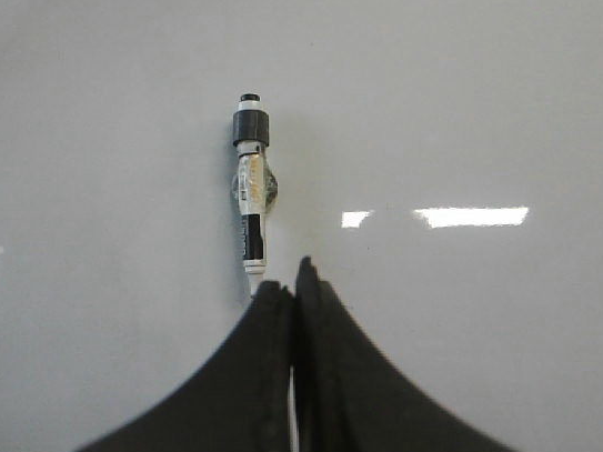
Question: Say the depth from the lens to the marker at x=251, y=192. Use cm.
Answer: Depth: 34.6 cm.

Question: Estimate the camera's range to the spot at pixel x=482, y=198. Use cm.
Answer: I'd estimate 37.1 cm.

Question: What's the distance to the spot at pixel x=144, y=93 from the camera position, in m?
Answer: I'd estimate 0.382 m.

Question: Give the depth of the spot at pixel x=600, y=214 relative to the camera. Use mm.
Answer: 369 mm from the camera.

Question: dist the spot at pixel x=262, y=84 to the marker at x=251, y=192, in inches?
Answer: They're about 3.4 in apart.

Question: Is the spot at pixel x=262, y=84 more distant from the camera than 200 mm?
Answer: yes

